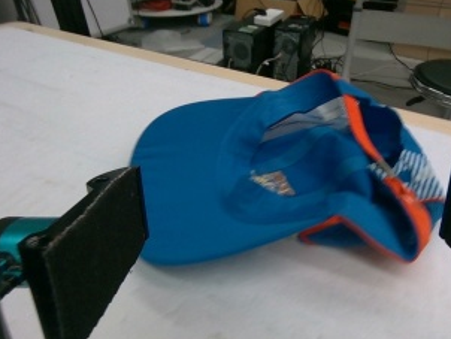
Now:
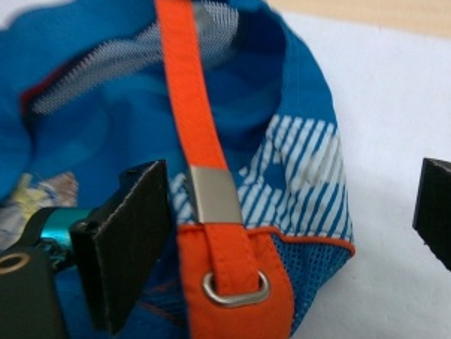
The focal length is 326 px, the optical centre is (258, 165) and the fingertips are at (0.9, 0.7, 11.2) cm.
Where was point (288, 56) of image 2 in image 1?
[402, 128]
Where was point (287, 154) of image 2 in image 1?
[412, 165]
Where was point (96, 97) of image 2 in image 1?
[300, 135]
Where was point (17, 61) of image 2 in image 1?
[262, 112]
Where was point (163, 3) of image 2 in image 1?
[347, 98]
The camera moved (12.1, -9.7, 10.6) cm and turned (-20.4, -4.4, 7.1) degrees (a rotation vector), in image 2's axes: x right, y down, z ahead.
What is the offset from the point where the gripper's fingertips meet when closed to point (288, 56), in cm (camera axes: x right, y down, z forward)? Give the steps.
Same point in image 1: (402, 128)
Lens distortion: small
Without the rotation = (402, 128) rotated by (20.4, 4.4, -7.1) degrees = (440, -28)
Disparity in x = 440 - 288 = 152 px
Pixels from centre = 440 - 258 = 182 px
Depth = (focal length * move right - pixels from centre * move ahead) / disparity = (326 * 12.1 - 182 * 10.6) / 152 = (3944.6 - 1929.2) / 152 = 2015.4 / 152 = 13.3 cm
Right of the camera = (x - centre x) * depth / focal length = (288 - 258) * 13.3 / 326 = 1.2 cm
Down from the camera = (y - centre y) * depth / focal length = (56 - 165) * 13.3 / 326 = -4.4 cm
Offset = (right, down, depth) - fingertips = (1.2, -4.4, 13.3) - (0.9, 0.7, 11.2) = (0.3, -5.1, 2.1) cm
Between the fingers? no
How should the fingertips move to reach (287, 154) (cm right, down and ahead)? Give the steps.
Same point in image 1: (412, 165)
Lens distortion: small
Without the rotation = (412, 165) rotated by (20.4, 4.4, -7.1) degrees = (449, 17)
Disparity in x = 449 - 287 = 162 px
Pixels from centre = 449 - 258 = 191 px
Depth = (focal length * move right - pixels from centre * move ahead) / disparity = (326 * 12.1 - 191 * 10.6) / 162 = (3944.6 - 2024.6) / 162 = 1920 / 162 = 11.9 cm
Right of the camera = (x - centre x) * depth / focal length = (287 - 258) * 11.9 / 326 = 1.1 cm
Down from the camera = (y - centre y) * depth / focal length = (154 - 165) * 11.9 / 326 = -0.4 cm
Offset = (right, down, depth) - fingertips = (1.1, -0.4, 11.9) - (0.9, 0.7, 11.2) = (0.2, -1.1, 0.7) cm
Between the fingers? maybe
